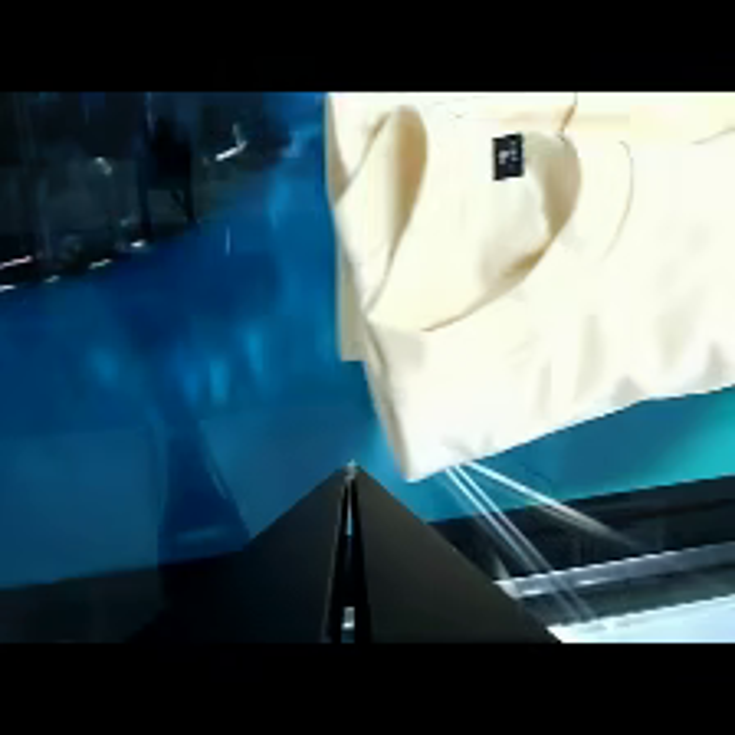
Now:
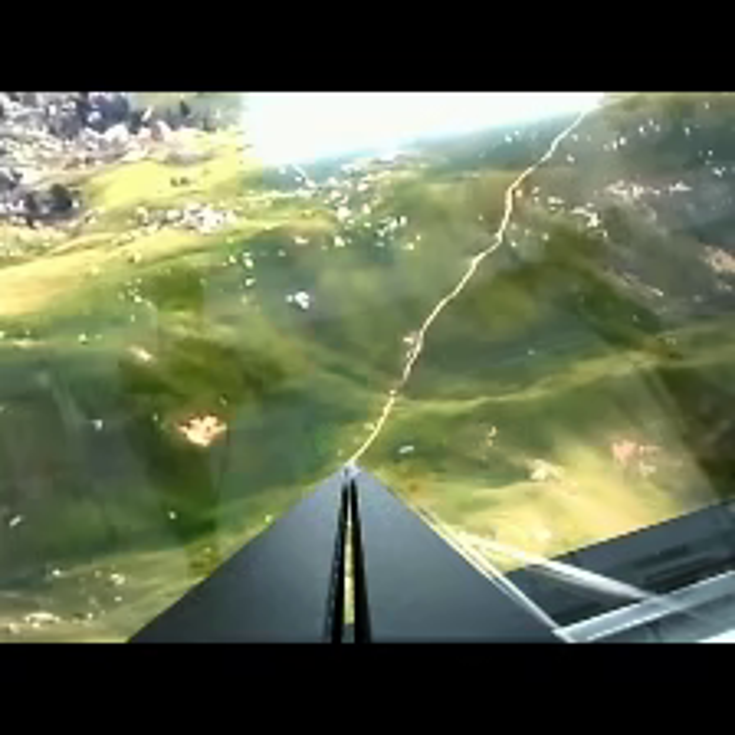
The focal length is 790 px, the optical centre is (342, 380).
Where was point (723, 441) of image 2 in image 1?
out of view
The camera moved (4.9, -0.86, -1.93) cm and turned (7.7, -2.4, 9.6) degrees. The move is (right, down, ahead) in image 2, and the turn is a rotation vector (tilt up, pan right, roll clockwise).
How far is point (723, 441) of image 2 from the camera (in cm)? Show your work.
Same point in image 1: out of view, so can't triangulate
Depth by eye ≈ 41.8 cm
